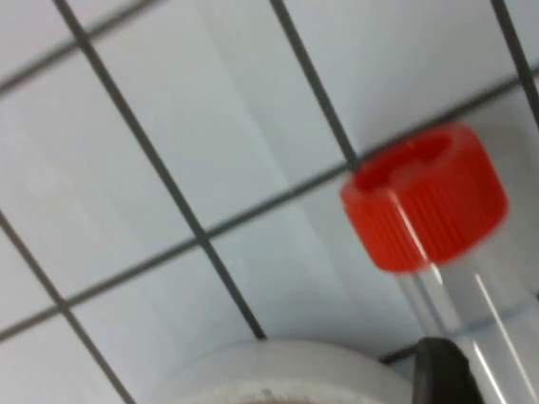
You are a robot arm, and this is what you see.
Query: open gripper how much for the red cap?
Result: 29 mm
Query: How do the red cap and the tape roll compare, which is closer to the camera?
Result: The red cap
